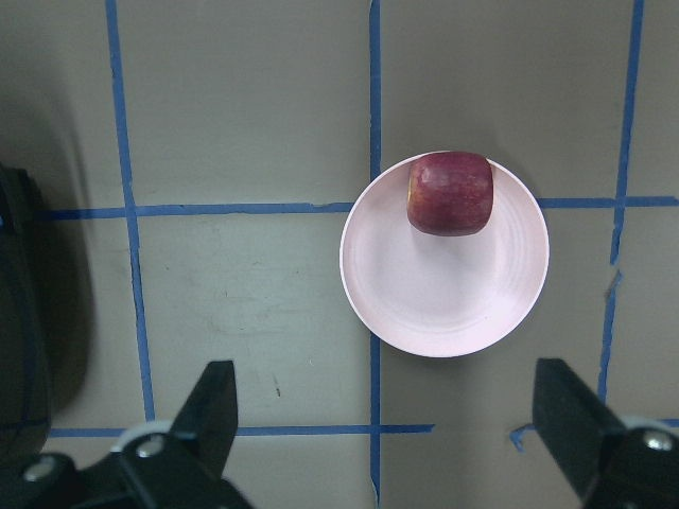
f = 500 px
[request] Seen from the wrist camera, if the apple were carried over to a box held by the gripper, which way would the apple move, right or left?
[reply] left
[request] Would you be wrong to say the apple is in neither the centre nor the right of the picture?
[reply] yes
